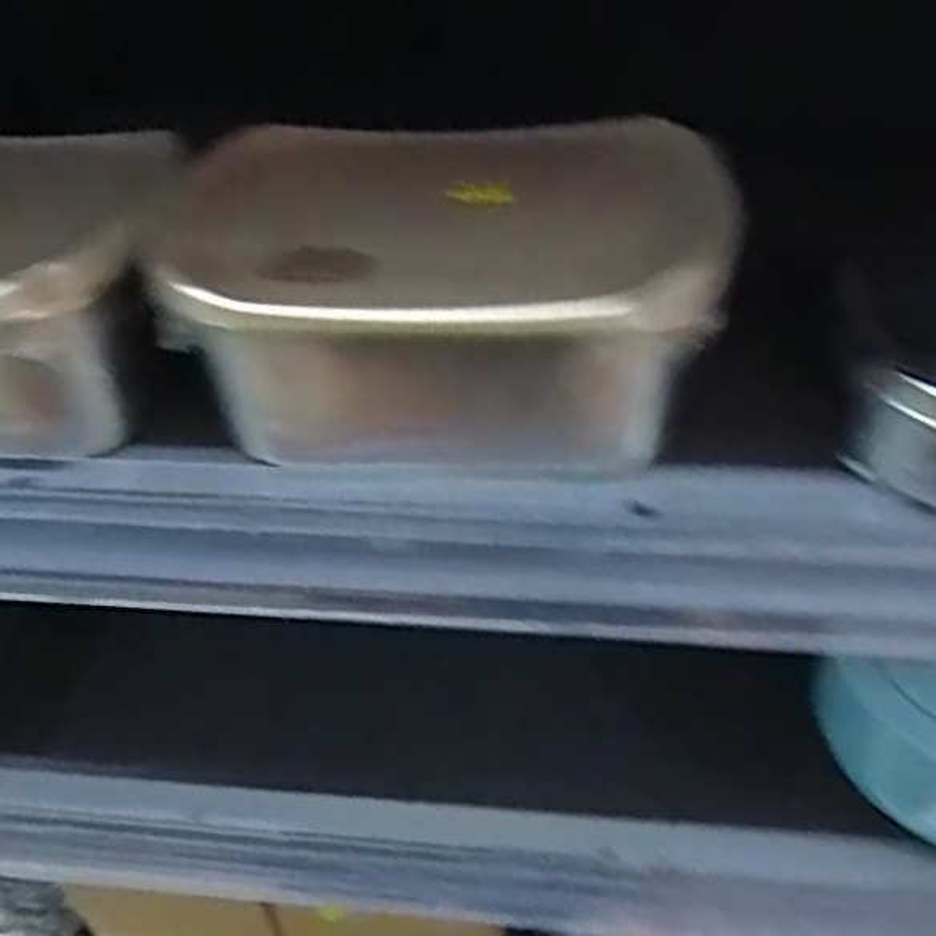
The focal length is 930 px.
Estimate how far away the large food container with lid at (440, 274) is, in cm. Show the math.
Edge pixels: (140, 255), (739, 255)
Physical span ≈ 21.1 cm
Apparent span = 739 - 140 = 599 px
Distance from the camera = focal length * physical span / apparent span = 930 * 21.1 / 599 = 32.8 cm
